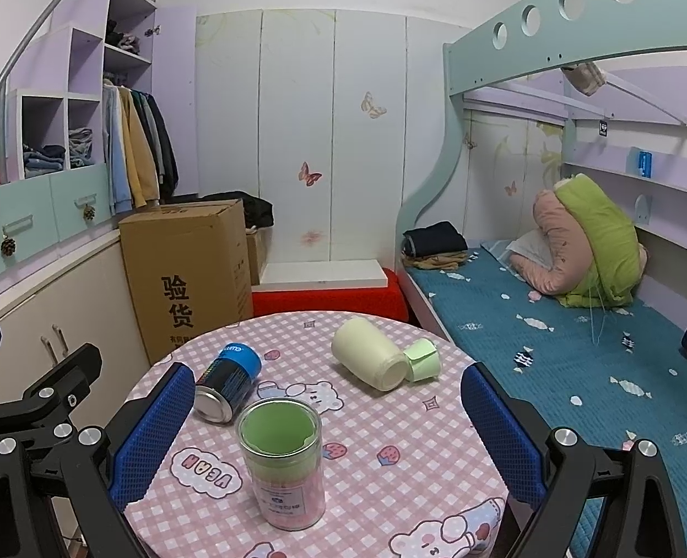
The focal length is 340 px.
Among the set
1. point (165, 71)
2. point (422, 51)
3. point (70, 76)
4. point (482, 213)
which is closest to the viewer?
point (70, 76)

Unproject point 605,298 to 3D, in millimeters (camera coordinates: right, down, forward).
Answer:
(1194, 96, 1202)

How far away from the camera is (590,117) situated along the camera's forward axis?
4.919 ft

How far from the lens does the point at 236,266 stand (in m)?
1.288

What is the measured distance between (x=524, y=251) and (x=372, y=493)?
1.628m

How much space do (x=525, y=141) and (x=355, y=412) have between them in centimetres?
202.5

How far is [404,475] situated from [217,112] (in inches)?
72.98

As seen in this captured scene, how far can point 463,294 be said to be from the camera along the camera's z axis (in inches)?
56.72

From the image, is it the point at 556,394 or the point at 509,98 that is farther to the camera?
the point at 509,98

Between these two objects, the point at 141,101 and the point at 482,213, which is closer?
the point at 141,101

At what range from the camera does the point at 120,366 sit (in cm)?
109.0

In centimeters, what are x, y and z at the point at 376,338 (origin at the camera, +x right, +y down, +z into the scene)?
(4.8, 8.6, 48.7)

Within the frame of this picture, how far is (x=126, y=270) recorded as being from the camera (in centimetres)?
116.1

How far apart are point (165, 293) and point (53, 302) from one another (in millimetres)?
495

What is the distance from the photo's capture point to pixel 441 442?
380mm

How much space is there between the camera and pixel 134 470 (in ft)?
0.214

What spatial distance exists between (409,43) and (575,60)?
116.7 cm

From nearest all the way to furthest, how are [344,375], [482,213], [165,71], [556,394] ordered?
[344,375]
[556,394]
[165,71]
[482,213]

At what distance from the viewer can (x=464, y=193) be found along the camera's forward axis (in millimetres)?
1880

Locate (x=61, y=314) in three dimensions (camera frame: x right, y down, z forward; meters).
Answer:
(-0.852, 0.117, 0.760)

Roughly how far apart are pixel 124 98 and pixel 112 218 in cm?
54.5

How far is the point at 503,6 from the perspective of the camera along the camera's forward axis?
1.438 metres

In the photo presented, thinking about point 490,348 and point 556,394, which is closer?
point 556,394
